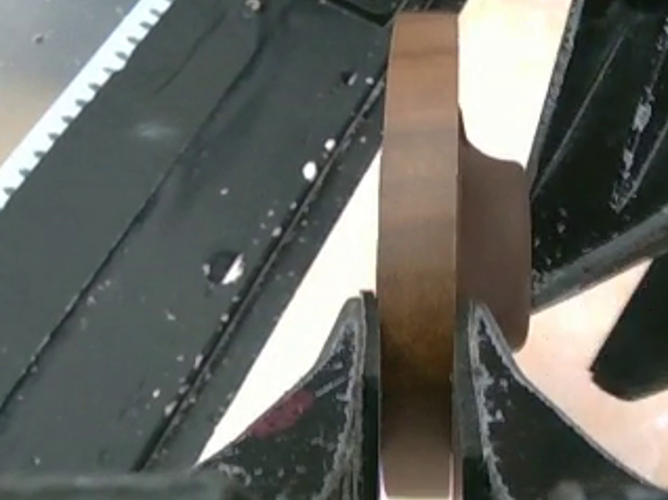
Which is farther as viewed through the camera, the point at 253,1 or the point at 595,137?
the point at 253,1

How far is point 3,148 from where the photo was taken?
406mm

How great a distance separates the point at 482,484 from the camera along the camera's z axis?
7.5 cm

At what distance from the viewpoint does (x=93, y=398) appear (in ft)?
1.210

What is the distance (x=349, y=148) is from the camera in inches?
16.58

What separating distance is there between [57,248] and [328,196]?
12.5 centimetres

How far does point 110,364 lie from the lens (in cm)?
37.4

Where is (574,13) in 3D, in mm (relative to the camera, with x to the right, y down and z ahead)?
(49, -49, 163)

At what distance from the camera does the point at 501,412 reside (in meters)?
0.094

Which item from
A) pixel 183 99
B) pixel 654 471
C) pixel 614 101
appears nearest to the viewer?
pixel 614 101

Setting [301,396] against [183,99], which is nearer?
[301,396]

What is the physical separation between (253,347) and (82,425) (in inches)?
3.01

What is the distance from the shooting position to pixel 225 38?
43.4cm

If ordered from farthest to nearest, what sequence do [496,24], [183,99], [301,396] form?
1. [496,24]
2. [183,99]
3. [301,396]

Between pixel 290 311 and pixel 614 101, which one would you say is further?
pixel 290 311

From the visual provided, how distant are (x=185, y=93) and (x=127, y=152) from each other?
0.042m

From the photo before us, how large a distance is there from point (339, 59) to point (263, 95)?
4.6cm

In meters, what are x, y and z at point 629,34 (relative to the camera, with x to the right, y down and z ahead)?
(0.061, -0.045, 0.163)

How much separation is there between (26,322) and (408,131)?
286 mm

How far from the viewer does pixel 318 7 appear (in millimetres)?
447

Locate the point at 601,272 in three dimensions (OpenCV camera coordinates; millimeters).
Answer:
(51, 4, 151)

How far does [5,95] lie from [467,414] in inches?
14.82

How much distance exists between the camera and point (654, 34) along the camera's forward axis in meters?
0.158
